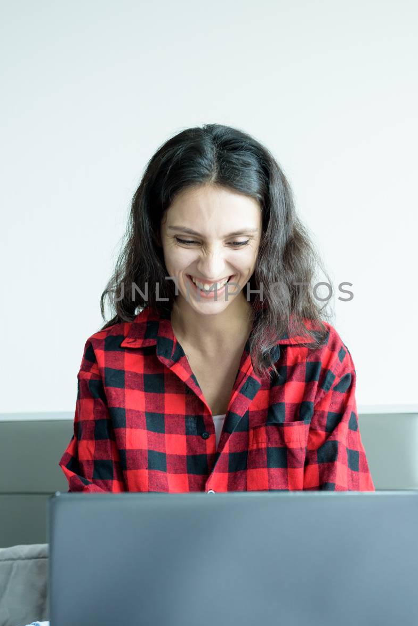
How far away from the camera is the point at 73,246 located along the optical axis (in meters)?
2.21

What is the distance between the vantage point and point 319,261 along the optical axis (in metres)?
1.77

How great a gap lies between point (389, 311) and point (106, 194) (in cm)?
86

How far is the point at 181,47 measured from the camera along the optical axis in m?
2.22

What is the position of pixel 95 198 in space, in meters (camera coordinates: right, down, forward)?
(-0.32, -0.33, 2.21)

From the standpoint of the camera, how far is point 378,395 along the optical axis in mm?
2135

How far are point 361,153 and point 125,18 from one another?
0.79 meters

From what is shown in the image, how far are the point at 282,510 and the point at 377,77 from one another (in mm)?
1748

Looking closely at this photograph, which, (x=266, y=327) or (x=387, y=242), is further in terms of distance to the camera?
(x=387, y=242)

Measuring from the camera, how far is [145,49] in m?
2.23

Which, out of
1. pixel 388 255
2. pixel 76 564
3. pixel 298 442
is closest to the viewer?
pixel 76 564

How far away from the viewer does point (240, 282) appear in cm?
156

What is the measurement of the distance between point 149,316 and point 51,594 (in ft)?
3.29

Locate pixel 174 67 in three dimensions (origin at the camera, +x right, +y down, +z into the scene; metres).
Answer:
(-0.10, -0.71, 2.22)

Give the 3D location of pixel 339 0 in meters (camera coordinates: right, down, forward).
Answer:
(0.37, -0.90, 2.19)

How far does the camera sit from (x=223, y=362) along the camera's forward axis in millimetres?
1635

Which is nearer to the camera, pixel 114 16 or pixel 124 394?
pixel 124 394

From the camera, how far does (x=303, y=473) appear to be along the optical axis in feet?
4.94

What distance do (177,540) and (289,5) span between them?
73.6 inches

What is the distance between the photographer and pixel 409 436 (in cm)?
205

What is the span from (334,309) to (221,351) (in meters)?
0.58

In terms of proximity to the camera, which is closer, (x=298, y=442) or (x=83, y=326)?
(x=298, y=442)

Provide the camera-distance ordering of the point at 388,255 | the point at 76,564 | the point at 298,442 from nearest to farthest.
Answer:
1. the point at 76,564
2. the point at 298,442
3. the point at 388,255
